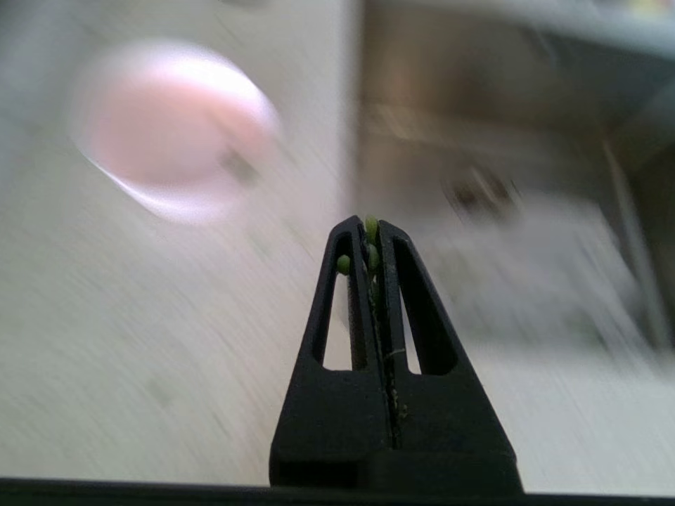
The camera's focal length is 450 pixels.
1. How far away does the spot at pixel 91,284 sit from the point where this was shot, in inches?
Estimated at 11.7 in.
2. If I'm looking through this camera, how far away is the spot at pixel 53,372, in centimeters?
About 26.8 cm.
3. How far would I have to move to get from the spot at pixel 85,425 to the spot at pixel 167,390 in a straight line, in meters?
Looks like 0.048 m.
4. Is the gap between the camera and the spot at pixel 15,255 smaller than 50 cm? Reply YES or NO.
YES
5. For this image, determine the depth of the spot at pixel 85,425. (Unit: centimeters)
About 25.8 cm from the camera.
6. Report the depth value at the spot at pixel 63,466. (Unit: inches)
Its depth is about 9.7 in.
